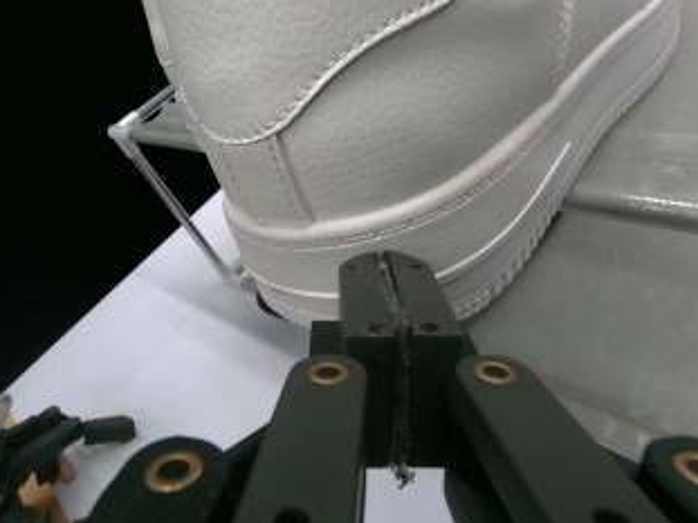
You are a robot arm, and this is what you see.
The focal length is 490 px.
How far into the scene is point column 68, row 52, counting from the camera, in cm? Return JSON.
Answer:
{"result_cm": 106.0}
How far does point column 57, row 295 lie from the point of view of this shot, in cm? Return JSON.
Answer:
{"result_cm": 118.3}
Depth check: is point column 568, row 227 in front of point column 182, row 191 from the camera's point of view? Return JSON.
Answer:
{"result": true}
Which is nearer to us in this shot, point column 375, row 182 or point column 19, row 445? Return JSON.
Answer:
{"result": "point column 375, row 182"}
